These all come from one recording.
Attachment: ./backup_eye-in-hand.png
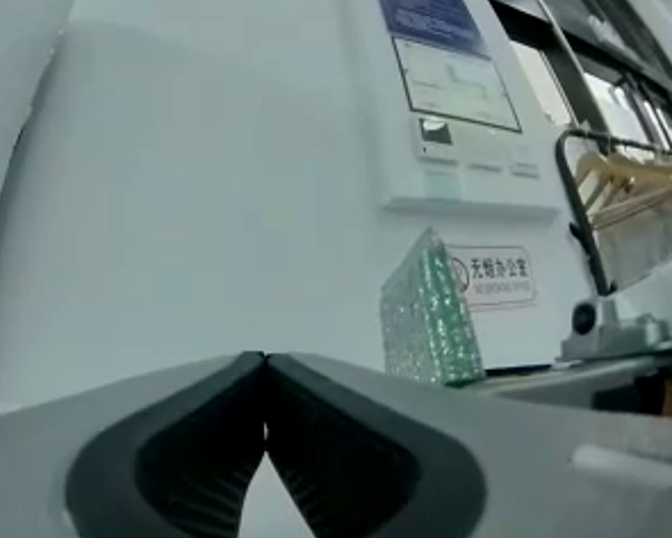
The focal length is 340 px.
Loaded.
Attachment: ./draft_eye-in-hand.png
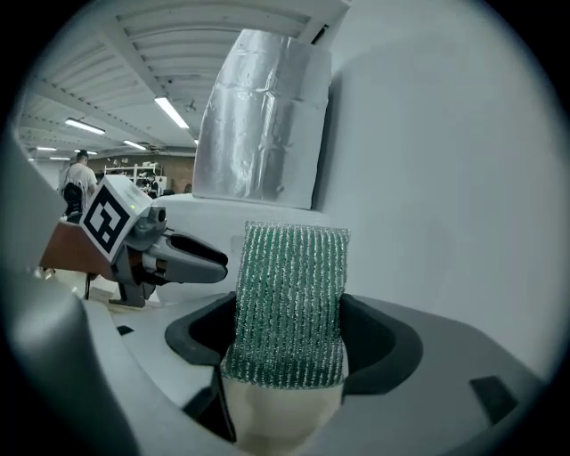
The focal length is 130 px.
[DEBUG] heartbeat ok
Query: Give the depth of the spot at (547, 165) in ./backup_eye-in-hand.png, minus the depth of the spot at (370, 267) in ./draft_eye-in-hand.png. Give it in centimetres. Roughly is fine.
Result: 45 centimeters
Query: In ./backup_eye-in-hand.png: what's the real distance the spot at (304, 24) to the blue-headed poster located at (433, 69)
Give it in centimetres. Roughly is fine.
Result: 29 centimeters
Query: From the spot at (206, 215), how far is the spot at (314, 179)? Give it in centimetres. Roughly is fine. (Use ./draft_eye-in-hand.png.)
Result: 32 centimeters
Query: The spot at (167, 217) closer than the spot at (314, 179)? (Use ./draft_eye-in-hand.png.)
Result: yes
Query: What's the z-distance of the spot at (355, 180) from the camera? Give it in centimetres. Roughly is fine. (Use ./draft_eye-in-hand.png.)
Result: 33 centimeters
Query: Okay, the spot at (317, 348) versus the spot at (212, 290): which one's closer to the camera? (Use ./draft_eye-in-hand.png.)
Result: the spot at (317, 348)
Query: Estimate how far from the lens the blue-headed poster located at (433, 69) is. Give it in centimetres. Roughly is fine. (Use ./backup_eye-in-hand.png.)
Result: 65 centimeters
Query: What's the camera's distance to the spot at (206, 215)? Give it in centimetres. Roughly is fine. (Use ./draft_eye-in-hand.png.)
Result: 28 centimeters
